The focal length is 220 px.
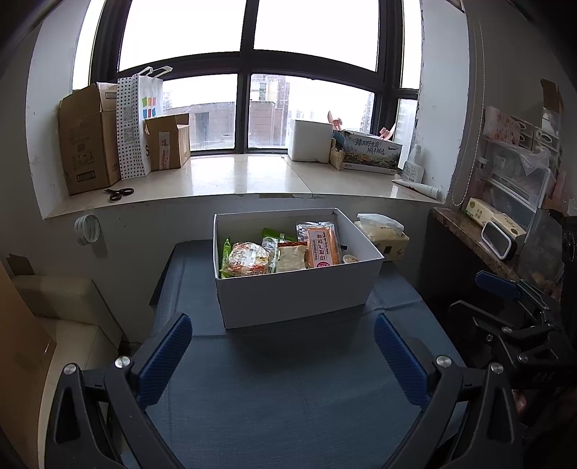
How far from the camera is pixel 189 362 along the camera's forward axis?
29.8cm

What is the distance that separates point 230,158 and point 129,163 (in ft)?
1.412

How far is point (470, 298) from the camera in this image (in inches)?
39.78

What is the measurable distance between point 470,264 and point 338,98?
1189mm

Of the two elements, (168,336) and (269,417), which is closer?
(168,336)

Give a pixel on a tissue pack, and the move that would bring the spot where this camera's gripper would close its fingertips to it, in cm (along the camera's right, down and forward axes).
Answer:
(383,235), offset (25.0, -7.2, 38.8)

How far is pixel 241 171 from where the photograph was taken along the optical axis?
0.701 meters

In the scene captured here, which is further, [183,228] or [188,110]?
[188,110]

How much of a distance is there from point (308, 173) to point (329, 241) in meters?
0.385

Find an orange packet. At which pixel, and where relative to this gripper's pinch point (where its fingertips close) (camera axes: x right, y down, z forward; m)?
(320, 247), offset (0.071, -0.039, 0.301)

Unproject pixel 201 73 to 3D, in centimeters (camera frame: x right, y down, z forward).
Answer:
(-37.8, -79.7, 71.1)

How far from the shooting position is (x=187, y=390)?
259 millimetres

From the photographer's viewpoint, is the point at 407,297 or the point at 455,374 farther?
the point at 407,297

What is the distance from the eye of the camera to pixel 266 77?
807 millimetres

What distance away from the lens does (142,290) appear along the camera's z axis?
0.640 m

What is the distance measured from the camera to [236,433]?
217mm

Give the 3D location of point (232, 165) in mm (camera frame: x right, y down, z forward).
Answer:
(-195, -319, 776)

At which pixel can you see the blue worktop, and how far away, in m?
(288, 397), 0.272 m

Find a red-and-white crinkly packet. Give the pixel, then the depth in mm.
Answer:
(249, 258), 386 mm

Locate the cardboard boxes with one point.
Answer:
(86,141)

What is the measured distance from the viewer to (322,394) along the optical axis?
0.277m

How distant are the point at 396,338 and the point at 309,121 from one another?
0.896 m

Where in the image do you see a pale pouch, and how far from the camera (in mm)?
(290, 258), 405 mm
